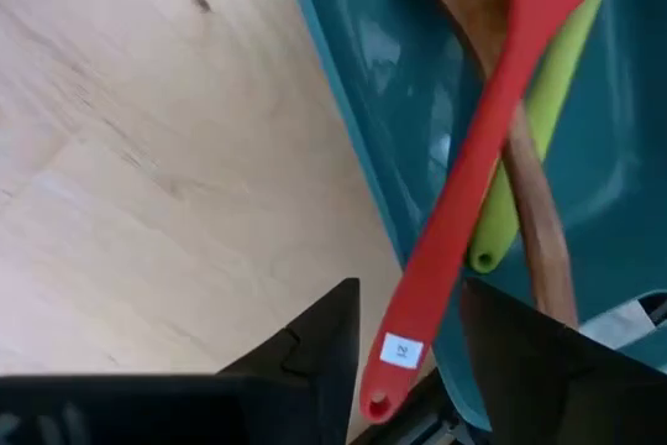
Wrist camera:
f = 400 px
- Does the end effector need a leftward or rightward shift to align with the teal bin seen at (652, 166)? Reply in plain English.
- I'd say right.
- distance gripper fingertips→the long red plastic spoon seen at (424, 278) (centimeters)? Reply in plain English.
- roughly 1.3 cm
- From what the wrist cam shows, up or down to be dead-on the teal bin seen at (652, 166)? Reply in plain English.
- Up, in the camera frame.
